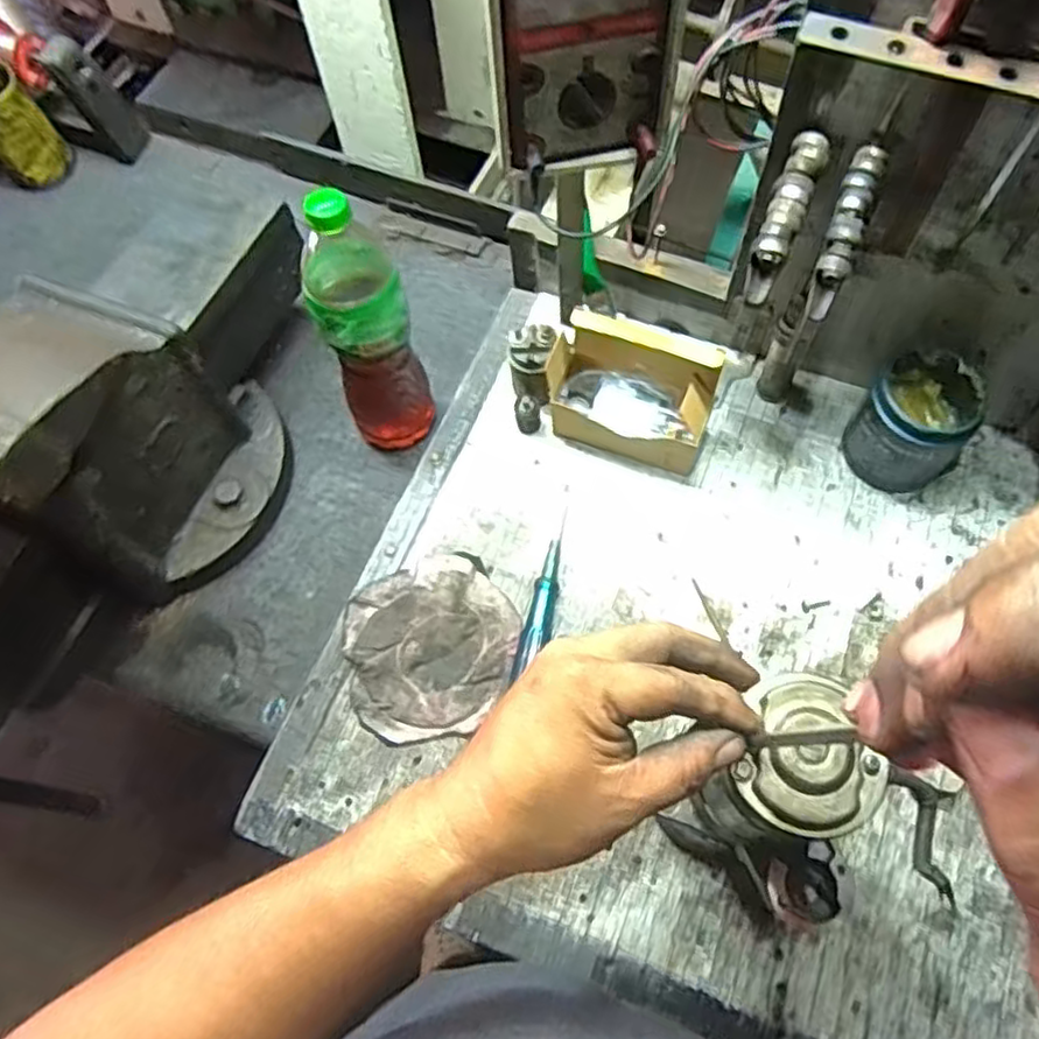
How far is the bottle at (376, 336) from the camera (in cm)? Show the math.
Opposite edges: (310, 191), (417, 445)
Actual size ≈ 24.0 cm
Apparent size = √((417 - 310)² + (445 - 191)²) = 276 px
Focal length ≈ 770 px
Depth = focal length × actual size / apparent size = 770 × 24.0 / 276 = 67.0 cm
